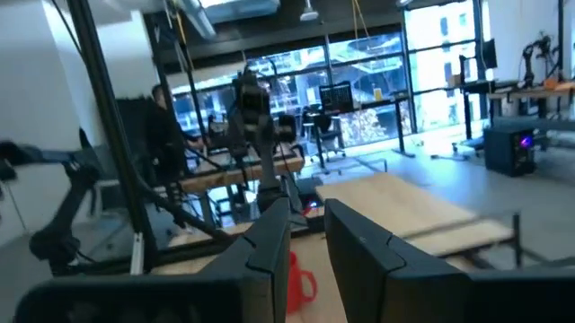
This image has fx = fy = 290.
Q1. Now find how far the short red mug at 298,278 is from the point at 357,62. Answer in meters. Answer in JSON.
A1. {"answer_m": 4.704}

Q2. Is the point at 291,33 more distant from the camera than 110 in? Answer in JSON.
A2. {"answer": true}

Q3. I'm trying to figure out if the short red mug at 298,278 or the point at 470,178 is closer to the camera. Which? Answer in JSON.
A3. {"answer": "short red mug at 298,278"}

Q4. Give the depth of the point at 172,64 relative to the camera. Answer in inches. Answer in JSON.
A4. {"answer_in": 176.7}

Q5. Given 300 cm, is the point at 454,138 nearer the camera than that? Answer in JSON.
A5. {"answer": false}

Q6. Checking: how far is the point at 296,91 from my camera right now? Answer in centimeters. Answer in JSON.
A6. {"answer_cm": 481.9}

